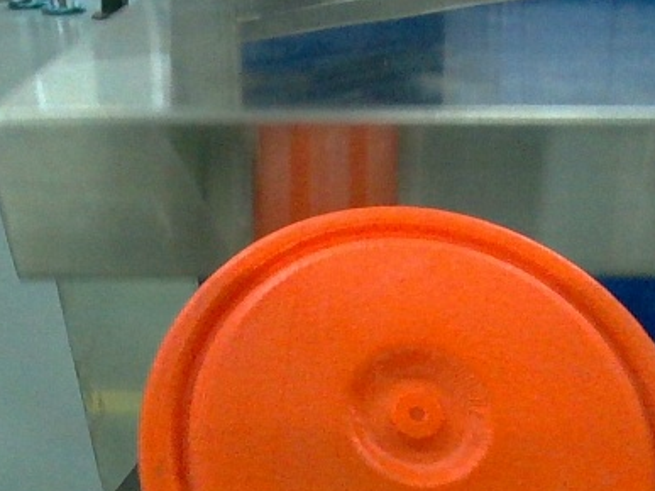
Find the distance between the spot at pixel (462, 479) and the camera. (in centimetres)
=> 6.2 centimeters
Estimate the camera's range to the spot at pixel (523, 303). (in centimetres)
=> 6.4 centimeters
Give the depth of the spot at pixel (500, 342) relative to the camera. (in centimetres)
=> 6.3 centimeters
